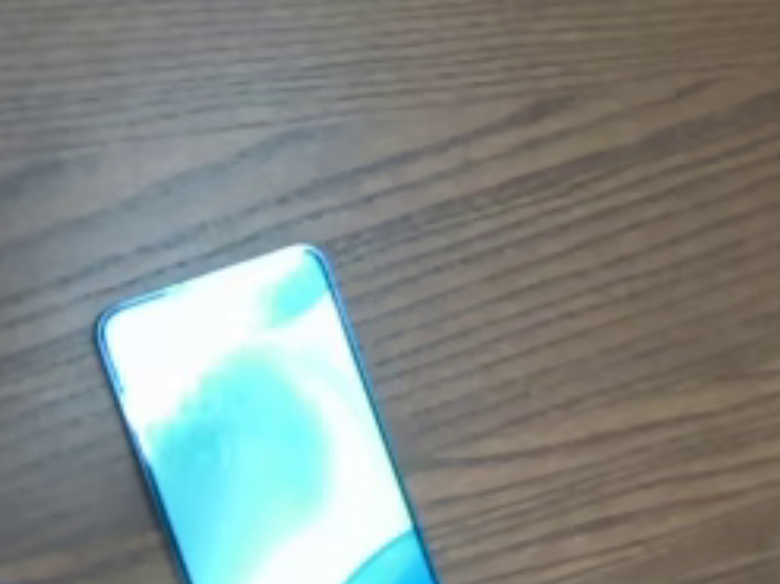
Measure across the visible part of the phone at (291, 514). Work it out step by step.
Actual size: about 7.2 cm
Edge pixels: (177, 554), (398, 477)
Apparent size = sqrt((398 - 177)^2 + (554 - 477)^2) = 234 px
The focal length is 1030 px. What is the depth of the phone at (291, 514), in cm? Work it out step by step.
Distance = focal length * actual size / apparent size = 1030 * 7.2 / 234 = 31.7 cm
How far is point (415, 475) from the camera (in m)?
0.352
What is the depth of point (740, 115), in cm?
43.1
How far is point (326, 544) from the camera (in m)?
0.328
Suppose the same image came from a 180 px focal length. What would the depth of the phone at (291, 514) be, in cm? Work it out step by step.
Distance = focal length * actual size / apparent size = 180 * 7.2 / 234 = 5.5 cm
